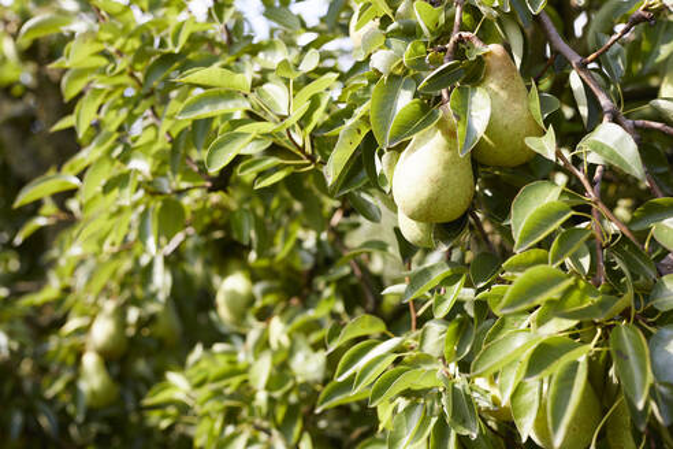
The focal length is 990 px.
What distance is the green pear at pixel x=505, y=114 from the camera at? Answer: 85.8 cm
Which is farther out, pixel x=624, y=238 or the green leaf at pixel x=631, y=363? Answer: pixel x=624, y=238
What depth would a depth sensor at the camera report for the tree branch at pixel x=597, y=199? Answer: 80.4 cm
